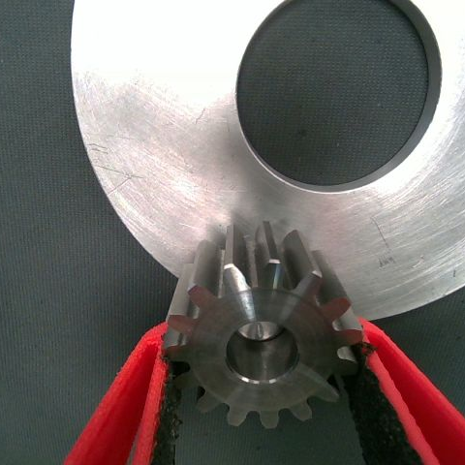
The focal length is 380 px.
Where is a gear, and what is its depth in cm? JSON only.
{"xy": [245, 360], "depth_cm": 8.2}
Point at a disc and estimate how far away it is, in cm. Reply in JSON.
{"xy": [407, 232], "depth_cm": 10.7}
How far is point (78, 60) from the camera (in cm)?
9.6
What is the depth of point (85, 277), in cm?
12.4
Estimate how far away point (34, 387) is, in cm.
14.2
